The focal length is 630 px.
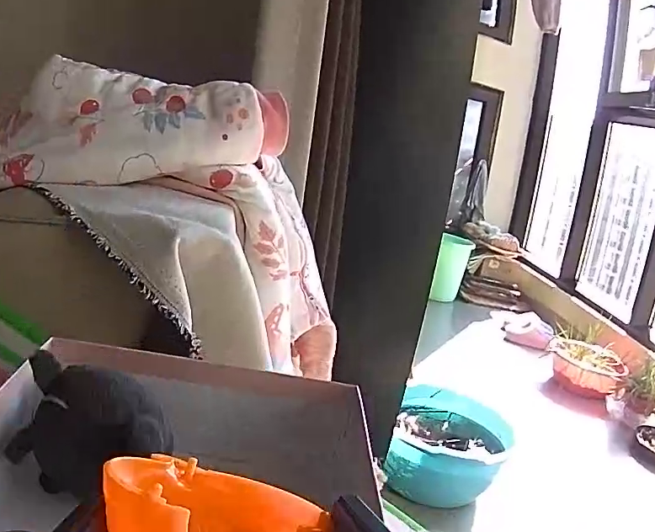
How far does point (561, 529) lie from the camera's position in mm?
1333

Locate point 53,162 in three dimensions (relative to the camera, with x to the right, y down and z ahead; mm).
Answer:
(-245, -101, 531)

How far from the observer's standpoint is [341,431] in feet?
1.207

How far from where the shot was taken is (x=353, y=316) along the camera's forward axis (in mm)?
1090

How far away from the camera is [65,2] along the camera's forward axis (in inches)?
46.10

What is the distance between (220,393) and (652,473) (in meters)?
1.776

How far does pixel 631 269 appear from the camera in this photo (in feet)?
8.791

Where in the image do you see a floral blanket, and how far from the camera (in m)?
(143, 128), 0.554 m

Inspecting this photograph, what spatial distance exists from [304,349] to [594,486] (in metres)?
1.186

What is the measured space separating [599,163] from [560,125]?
510 millimetres

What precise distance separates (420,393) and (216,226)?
1214 millimetres

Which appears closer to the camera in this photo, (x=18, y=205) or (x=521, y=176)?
(x=18, y=205)

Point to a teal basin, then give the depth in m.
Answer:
[449, 454], 1.268 m

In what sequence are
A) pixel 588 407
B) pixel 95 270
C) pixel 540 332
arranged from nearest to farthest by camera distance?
pixel 95 270 → pixel 588 407 → pixel 540 332

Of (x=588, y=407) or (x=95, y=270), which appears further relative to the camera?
(x=588, y=407)

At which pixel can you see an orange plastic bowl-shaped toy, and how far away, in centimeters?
[213,531], 11.1 centimeters

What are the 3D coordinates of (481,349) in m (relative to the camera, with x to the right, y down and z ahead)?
(0.634, 0.324, 2.495)

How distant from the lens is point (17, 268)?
1.551ft

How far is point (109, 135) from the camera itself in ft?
1.798

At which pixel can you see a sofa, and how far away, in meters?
(58, 272), 0.476 meters

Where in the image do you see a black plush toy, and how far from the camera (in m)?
(85, 427), 0.274 m

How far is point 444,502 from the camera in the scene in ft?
4.339
